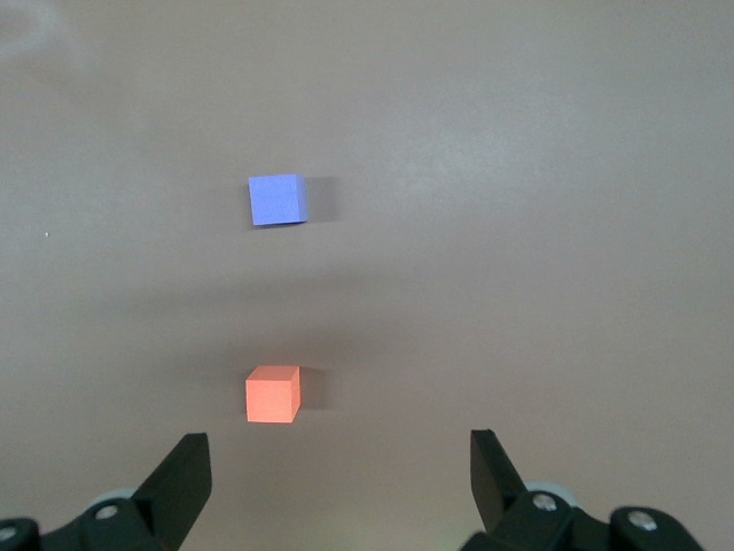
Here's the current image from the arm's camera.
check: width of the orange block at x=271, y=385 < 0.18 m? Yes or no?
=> yes
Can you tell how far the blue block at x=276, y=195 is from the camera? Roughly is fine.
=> ~0.55 m
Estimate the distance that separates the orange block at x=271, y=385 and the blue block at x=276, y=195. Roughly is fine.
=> ~0.25 m
